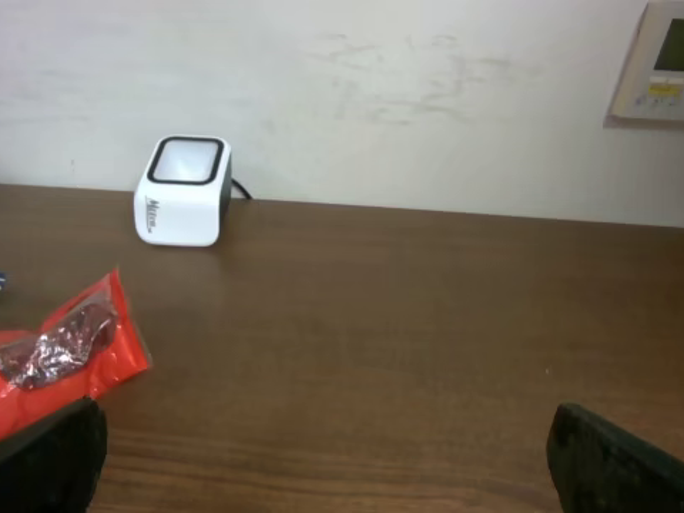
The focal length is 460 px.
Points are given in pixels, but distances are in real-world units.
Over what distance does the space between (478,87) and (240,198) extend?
1.085 ft

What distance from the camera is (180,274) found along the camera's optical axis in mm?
452

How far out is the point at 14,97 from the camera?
1.831ft

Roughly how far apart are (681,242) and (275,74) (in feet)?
1.832

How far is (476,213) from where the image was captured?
0.635m

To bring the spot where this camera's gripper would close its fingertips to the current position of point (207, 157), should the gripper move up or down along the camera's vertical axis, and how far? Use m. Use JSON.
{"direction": "up", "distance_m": 0.147}

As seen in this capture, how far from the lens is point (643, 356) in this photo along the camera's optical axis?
0.395 metres

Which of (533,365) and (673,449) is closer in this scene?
(673,449)

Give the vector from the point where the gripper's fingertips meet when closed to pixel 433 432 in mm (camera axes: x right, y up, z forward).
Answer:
(64, -82, 213)

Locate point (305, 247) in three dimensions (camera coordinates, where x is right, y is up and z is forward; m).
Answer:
(-0.041, 0.010, 0.519)

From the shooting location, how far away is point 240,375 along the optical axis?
13.34 inches

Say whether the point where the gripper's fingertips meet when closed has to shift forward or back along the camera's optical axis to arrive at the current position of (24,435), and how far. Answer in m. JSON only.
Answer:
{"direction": "back", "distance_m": 0.023}

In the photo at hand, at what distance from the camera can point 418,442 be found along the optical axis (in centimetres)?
30.0

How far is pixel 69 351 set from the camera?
0.965ft

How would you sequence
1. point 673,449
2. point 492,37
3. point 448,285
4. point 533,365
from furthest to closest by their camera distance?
1. point 492,37
2. point 448,285
3. point 533,365
4. point 673,449

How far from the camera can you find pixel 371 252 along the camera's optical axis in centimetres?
52.0

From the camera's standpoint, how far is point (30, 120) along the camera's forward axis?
57.2 centimetres

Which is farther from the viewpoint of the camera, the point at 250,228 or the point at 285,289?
the point at 250,228

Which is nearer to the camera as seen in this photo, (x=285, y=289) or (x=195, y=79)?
(x=285, y=289)

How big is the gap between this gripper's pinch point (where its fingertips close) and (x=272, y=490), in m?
0.197

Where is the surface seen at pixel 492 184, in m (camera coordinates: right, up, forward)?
(0.196, 0.094, 0.612)

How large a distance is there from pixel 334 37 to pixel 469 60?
0.516 feet

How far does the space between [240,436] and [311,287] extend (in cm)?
18.3

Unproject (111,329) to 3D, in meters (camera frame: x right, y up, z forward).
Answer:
(-0.155, -0.050, 0.305)

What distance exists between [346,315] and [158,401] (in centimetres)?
17.2

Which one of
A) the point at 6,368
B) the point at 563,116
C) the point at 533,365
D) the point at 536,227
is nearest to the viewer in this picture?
the point at 6,368
